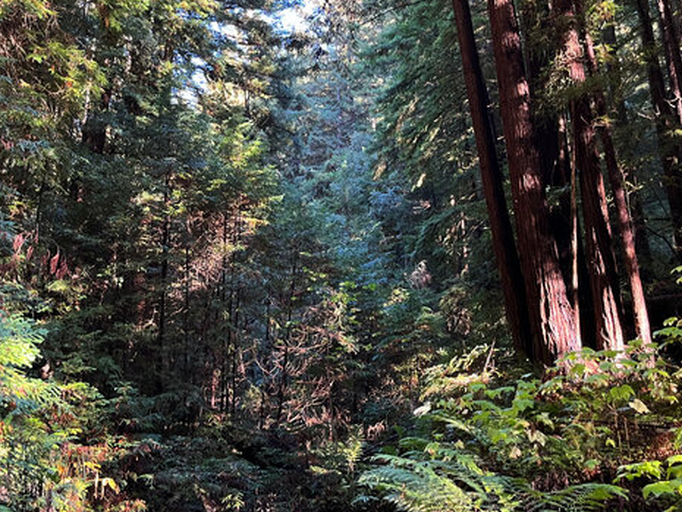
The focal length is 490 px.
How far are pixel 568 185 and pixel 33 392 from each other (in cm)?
689

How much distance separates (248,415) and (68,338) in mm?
4866

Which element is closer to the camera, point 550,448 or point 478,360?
point 550,448

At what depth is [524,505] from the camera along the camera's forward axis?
3496 mm

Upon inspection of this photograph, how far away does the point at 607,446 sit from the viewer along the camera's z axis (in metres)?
4.01

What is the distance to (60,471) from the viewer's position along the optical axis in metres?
5.57

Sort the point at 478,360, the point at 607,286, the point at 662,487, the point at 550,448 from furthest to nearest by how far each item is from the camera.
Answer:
the point at 478,360 → the point at 607,286 → the point at 550,448 → the point at 662,487

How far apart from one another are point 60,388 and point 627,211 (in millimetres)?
7220

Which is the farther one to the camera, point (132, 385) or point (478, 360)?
point (132, 385)

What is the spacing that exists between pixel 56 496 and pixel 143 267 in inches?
220

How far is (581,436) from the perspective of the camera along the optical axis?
4.04m

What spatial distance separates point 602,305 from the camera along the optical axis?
5621 millimetres

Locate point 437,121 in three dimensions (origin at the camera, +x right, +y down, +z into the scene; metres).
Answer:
(2.16, -3.06, 11.12)

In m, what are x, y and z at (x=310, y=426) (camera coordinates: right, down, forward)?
(-0.69, 3.66, 10.50)

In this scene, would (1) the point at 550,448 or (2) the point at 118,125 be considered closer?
(1) the point at 550,448

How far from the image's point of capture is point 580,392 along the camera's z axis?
473cm

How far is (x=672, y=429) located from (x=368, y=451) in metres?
6.66

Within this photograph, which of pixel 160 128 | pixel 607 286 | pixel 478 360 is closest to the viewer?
pixel 607 286

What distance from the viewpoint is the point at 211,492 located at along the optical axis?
7807 millimetres

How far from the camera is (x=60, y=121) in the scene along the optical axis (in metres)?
7.95

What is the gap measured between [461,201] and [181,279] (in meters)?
7.50

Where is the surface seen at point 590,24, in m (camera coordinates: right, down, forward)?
(2.94, -2.75, 5.93)

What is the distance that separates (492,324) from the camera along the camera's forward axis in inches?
331
